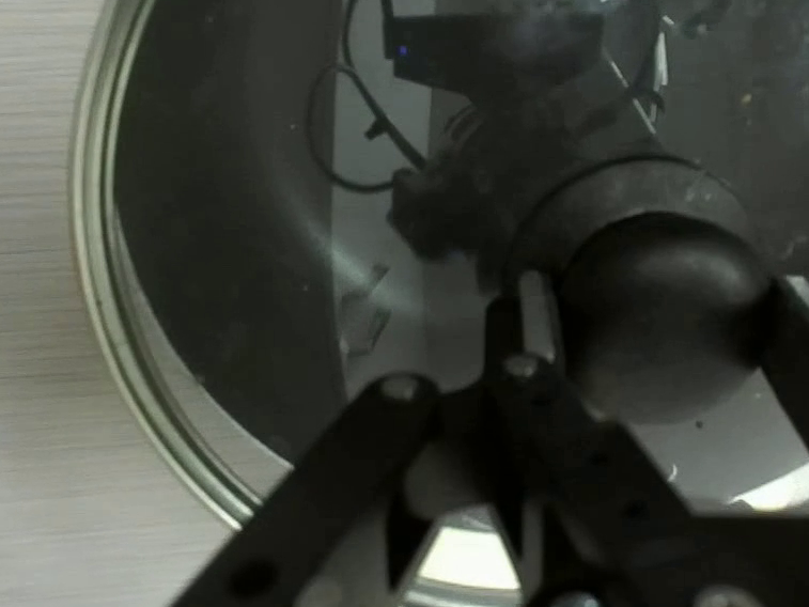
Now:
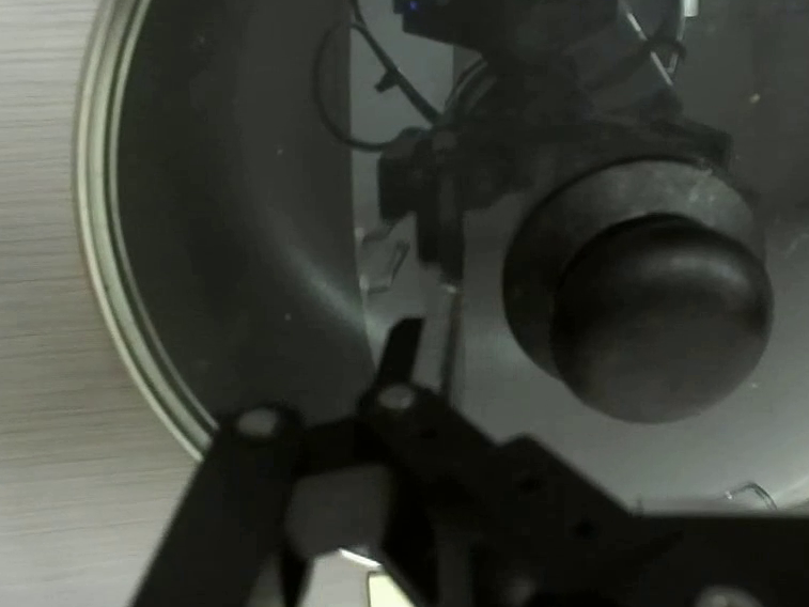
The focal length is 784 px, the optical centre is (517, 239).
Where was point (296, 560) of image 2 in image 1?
on the gripper
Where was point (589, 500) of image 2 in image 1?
on the gripper
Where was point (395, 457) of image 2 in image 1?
on the gripper
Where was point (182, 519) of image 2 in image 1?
on the gripper
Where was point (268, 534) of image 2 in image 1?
on the gripper
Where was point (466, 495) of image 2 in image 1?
on the gripper
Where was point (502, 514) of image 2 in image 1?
on the gripper
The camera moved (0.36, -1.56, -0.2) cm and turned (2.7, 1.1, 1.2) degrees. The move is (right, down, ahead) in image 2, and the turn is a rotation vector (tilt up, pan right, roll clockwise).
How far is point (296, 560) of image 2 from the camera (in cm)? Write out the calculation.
Match in image 1: it moves with the camera, so can't triangulate
Depth ≈ 11.2 cm
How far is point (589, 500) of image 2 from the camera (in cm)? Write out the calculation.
Match in image 1: it moves with the camera, so can't triangulate
Depth ≈ 9.1 cm
